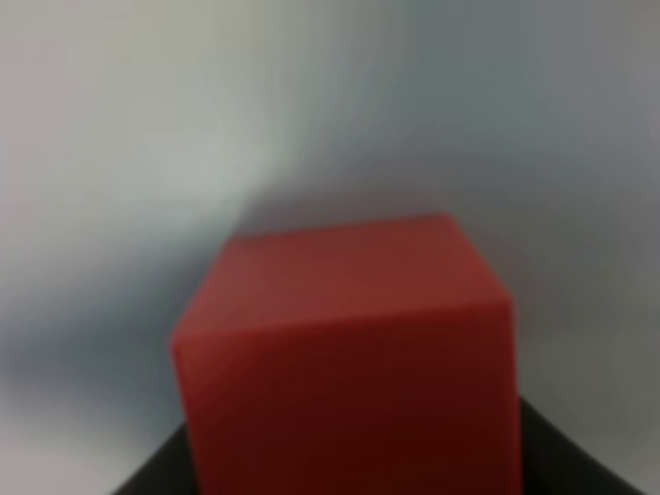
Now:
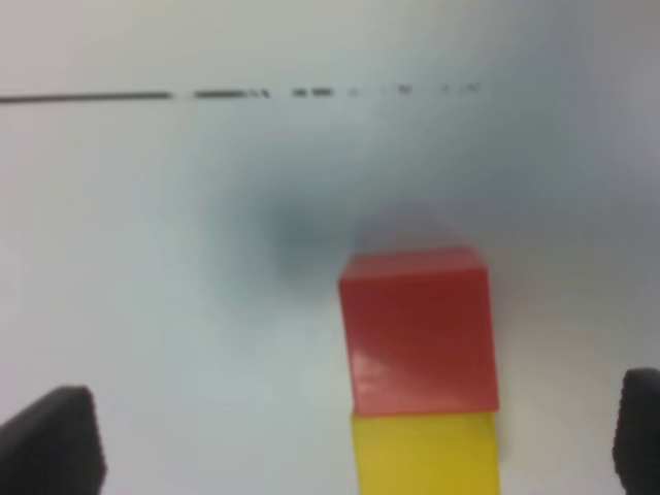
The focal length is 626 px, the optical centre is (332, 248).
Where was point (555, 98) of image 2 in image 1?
out of view
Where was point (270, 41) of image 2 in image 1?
out of view
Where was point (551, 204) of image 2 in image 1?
[593, 128]
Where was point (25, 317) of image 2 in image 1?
out of view
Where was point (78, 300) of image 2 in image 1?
out of view
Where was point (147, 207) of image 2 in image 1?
out of view
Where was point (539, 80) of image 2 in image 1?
out of view
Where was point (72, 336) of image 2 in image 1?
out of view
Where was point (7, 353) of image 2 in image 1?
out of view
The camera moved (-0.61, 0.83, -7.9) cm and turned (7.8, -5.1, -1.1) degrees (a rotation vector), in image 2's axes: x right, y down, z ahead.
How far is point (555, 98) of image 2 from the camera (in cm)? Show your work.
Same point in image 1: out of view, so can't triangulate
Depth ≈ 19.9 cm
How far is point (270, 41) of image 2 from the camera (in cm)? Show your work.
Same point in image 1: out of view, so can't triangulate
Depth ≈ 20.6 cm
